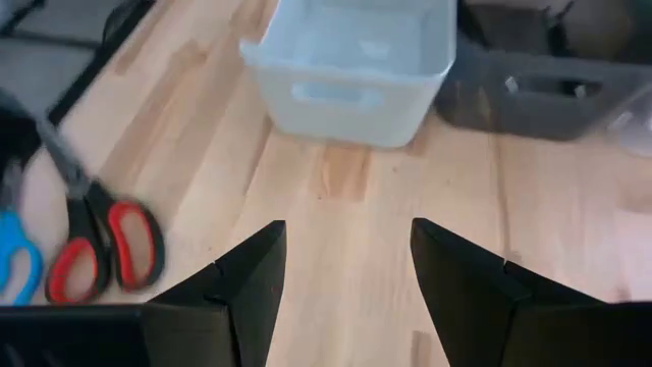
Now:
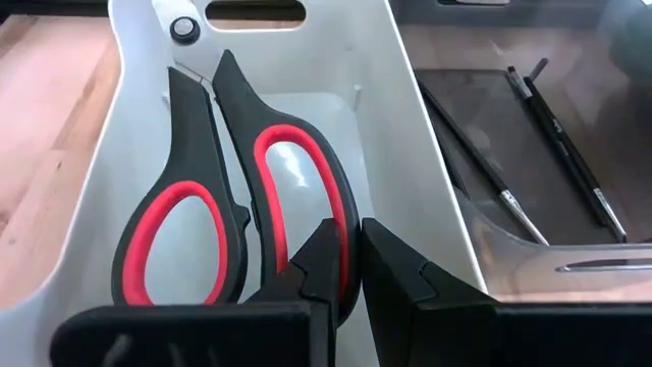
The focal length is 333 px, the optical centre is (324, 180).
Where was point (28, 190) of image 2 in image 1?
[217, 45]
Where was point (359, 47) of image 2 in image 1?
out of view
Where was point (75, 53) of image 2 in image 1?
out of view
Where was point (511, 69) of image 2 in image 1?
[548, 8]
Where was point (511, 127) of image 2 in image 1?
[533, 48]
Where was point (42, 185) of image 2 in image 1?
[224, 43]
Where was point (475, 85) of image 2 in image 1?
[514, 19]
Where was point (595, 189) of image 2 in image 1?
[579, 88]
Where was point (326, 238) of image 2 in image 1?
on the gripper
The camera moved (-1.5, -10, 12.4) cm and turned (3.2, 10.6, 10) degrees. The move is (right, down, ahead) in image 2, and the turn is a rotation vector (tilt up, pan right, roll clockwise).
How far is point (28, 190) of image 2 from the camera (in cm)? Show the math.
Same point in image 1: (217, 45)
Lens distortion: small
With the camera's turn undone = (217, 45) rotated by (-3.2, -10.6, -10) degrees = (125, 83)
Shift in y = 83 - 190 = -107 px
Pixels from centre = 83 - 180 = -97 px
Depth = (focal length * move down - pixels from centre * move ahead) / shift = (333 * (-10) - (-97) * 12.4) / (-107) = (-3330 - (-1202.8)) / (-107) = -2127.2 / (-107) = 19.9 cm
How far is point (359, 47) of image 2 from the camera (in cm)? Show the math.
Same point in image 1: out of view, so can't triangulate
Depth ~ 18.8 cm
